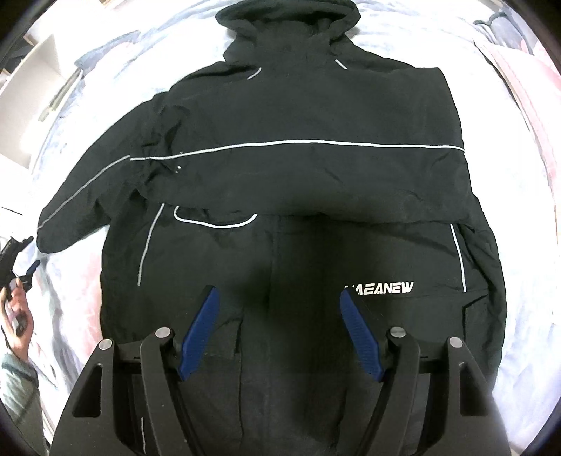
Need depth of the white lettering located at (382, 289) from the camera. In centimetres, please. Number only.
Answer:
17.8
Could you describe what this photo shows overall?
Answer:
A black garment with thin white piping is spread out on a pale, patterned cloth. Dark gripper parts with blue tips reach in from the bottom of the view. At the left edge, a hand is next to a dark object.
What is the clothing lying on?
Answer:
It is lying on a pale, patterned cloth that looks like bedding.
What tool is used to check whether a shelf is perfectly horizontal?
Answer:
A spirit level
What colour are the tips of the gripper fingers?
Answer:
Blue
